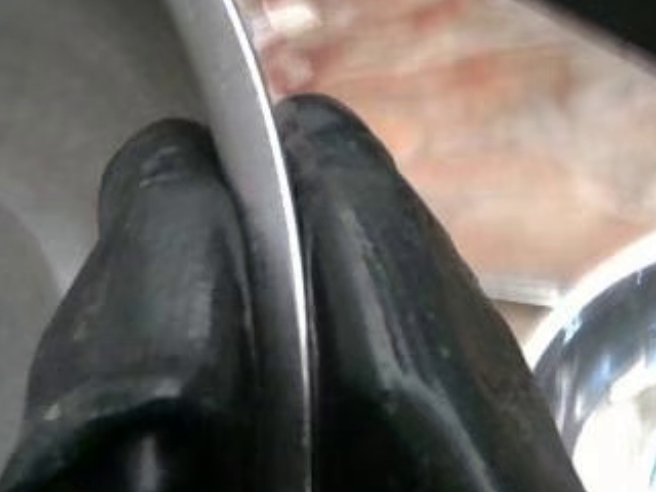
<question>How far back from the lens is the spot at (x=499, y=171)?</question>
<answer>roughly 41.0 centimetres</answer>
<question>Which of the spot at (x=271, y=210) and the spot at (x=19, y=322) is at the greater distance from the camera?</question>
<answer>the spot at (x=19, y=322)</answer>
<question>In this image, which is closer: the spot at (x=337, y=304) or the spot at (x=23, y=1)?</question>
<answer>the spot at (x=337, y=304)</answer>
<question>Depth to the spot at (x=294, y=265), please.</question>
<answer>roughly 6.6 centimetres</answer>
